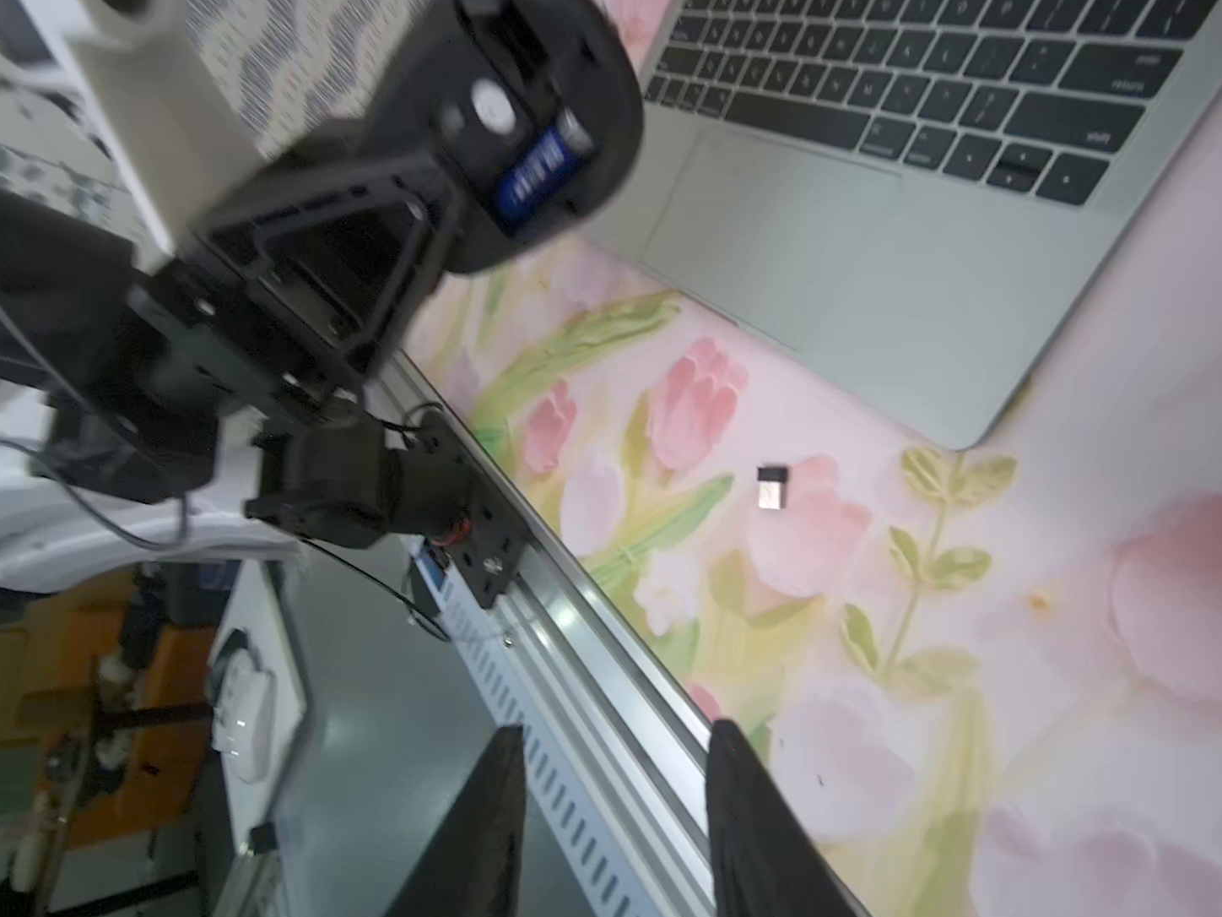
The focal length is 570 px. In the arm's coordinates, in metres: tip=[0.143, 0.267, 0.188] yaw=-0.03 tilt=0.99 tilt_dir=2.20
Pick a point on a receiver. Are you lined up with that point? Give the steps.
Receiver: pixel (771, 487)
Where the gripper would land if it went straight down: (929, 665)
Offset right in the image ≈ -0.062 m
Offset up in the image ≈ 0.074 m
Image right, in the arm's axes = (cos(yaw), sin(yaw)) = (cos(-0.03), sin(-0.03)) = (1.000, -0.030)
Image up, in the arm's axes = (-sin(yaw), cos(yaw)) = (0.030, 1.000)
Move = offset right × image right + offset up × image up = -0.062 × (1.000, -0.030) + 0.074 × (0.030, 1.000) = (-0.060, 0.076) m
Goal = tip + move = (0.143, 0.267) + (-0.060, 0.076) = (0.083, 0.343) m
Distance to move = √((-0.060)² + 0.076²) = 0.097 m
Lined up (within 0.02 m)? 0.097 ≥ 0.02, so no
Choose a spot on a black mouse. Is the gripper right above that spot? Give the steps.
Black mouse: pixel (535, 103)
Where the gripper would land if it went straight down: (929, 665)
Offset right in the image ≈ -0.022 m
Offset up in the image ≈ 0.133 m
Image right, in the arm's axes = (cos(yaw), sin(yaw)) = (cos(-0.03), sin(-0.03)) = (1.000, -0.030)
Image up, in the arm's axes = (-sin(yaw), cos(yaw)) = (0.030, 1.000)
Move = offset right × image right + offset up × image up = -0.022 × (1.000, -0.030) + 0.133 × (0.030, 1.000) = (-0.018, 0.134) m
Goal = tip + move = (0.143, 0.267) + (-0.018, 0.134) = (0.125, 0.401) m
Distance to move = √((-0.018)² + 0.134²) = 0.135 m
Lined up (within 0.02 m)? 0.135 ≥ 0.02, so no
